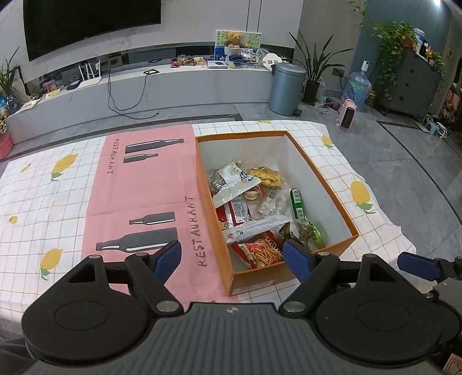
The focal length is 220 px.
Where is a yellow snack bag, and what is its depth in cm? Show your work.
Pixel: (266, 176)
Endpoints: (247, 169), (282, 182)
Size in the image = √((282 - 247)² + (182 - 169)²) = 37 px
Physical size ≈ 8.0 cm
Distance from the camera = focal length × physical size / size in the image = 220 × 8.0 / 37 = 47.6 cm
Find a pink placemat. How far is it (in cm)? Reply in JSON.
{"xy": [144, 196], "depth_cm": 44.5}
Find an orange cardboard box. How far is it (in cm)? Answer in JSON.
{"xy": [320, 180], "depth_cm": 36.8}
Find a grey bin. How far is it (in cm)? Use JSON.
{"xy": [285, 86], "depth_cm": 140.3}
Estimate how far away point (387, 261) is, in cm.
37.5
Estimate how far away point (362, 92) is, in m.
1.743
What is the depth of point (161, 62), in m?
1.477
